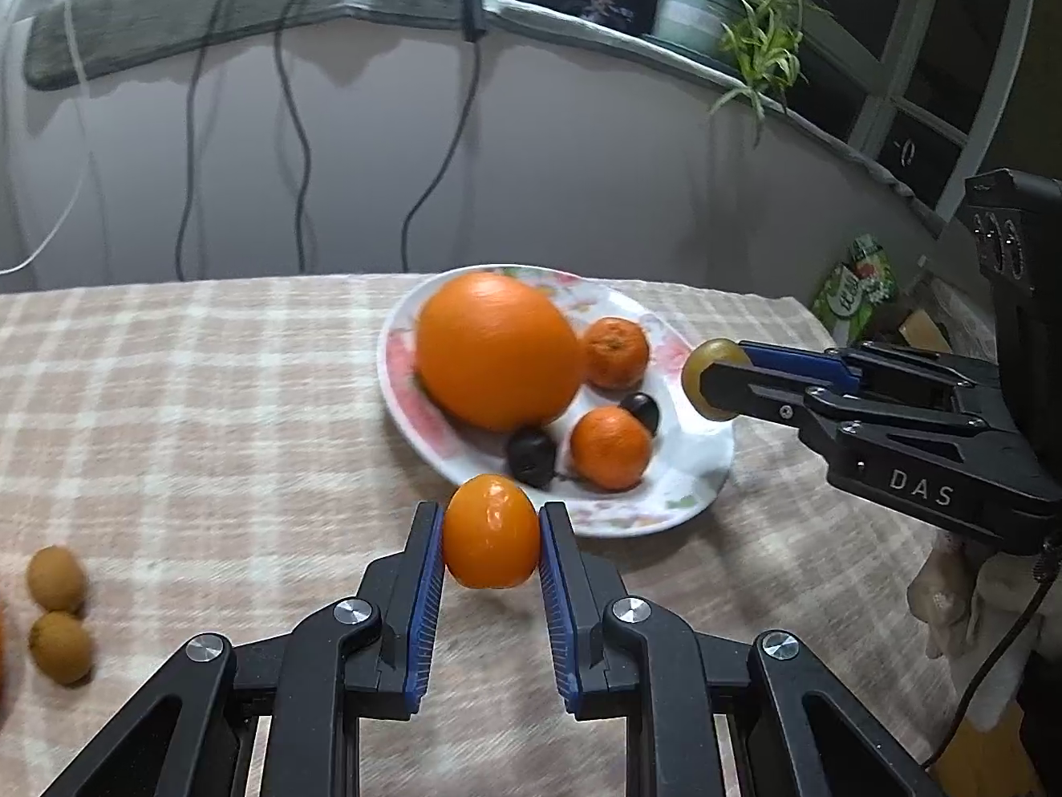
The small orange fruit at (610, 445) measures 0.036 m across.
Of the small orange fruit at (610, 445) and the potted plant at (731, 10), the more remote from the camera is the potted plant.
